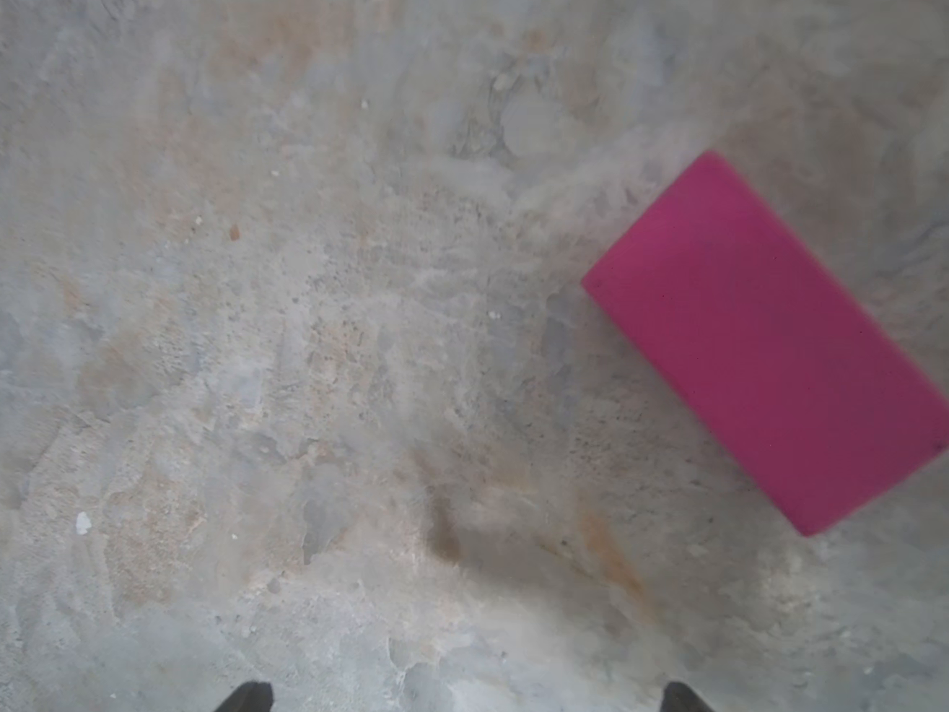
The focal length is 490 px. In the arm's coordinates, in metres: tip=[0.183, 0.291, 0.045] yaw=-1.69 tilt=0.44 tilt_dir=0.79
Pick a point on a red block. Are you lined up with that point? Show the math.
Red block: pixel (777, 358)
Spot straight below the gripper: (508, 609)
Gap right in the picture: about 0.050 m
Gap up in the picture: about 0.063 m
Picture right, in the arm's axes = (cos(yaw), sin(yaw)) = (cos(-1.69), sin(-1.69)) = (-0.119, -0.993)
Picture up, in the arm's axes = (-sin(yaw), cos(yaw)) = (0.993, -0.119)
Move = gap right * picture right + gap up * picture up = 0.050 * (-0.119, -0.993) + 0.063 * (0.993, -0.119) = (0.057, -0.057) m
Target = tip + move = (0.183, 0.291) + (0.057, -0.057) = (0.240, 0.234) m
Distance to move = sqrt(0.057^2 + (-0.057)^2) = 0.081 m
Lined up (within 0.02 m)? 0.081 >= 0.02, so no
